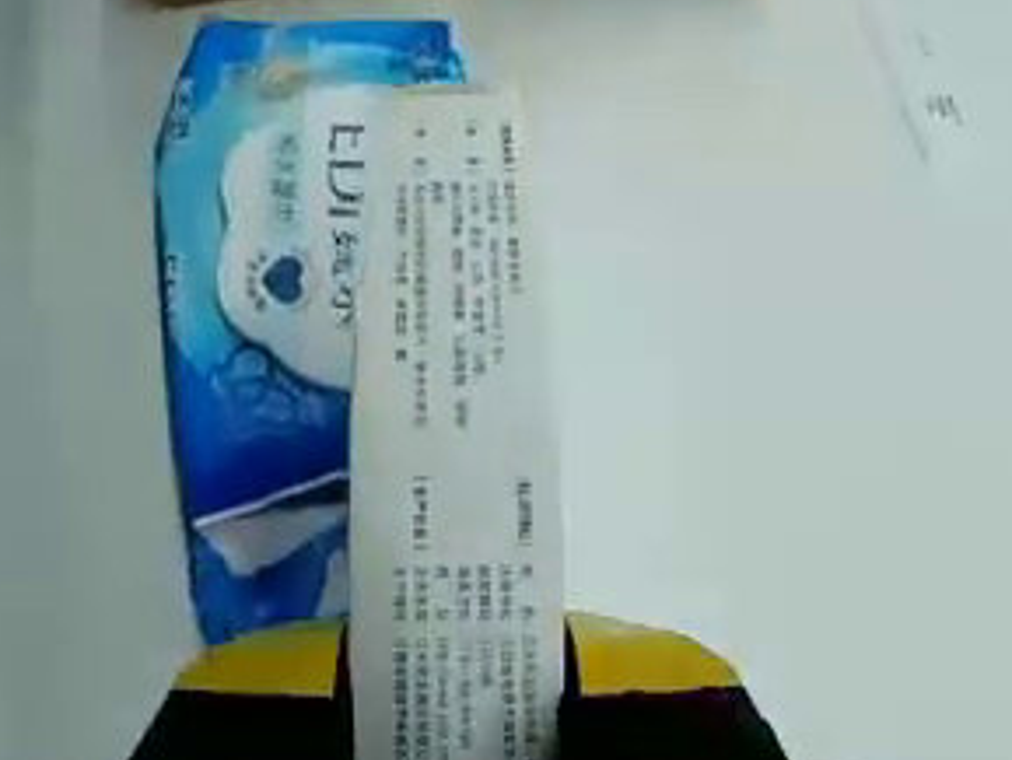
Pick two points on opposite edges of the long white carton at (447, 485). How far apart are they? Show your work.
Actual size ≈ 2.7 cm
Opposite edges: (352, 492), (559, 478)
Apparent size = √((559 - 352)² + (492 - 478)²) = 207 px
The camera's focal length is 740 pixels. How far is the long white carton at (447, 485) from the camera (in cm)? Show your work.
Distance from the camera = focal length · actual size / apparent size = 740 · 2.7 / 207 = 9.7 cm
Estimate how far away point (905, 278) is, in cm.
31.2
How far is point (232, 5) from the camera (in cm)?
31.1
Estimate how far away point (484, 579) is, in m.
0.088
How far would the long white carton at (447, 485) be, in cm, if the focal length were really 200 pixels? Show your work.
Distance from the camera = focal length · actual size / apparent size = 200 · 2.7 / 207 = 2.6 cm
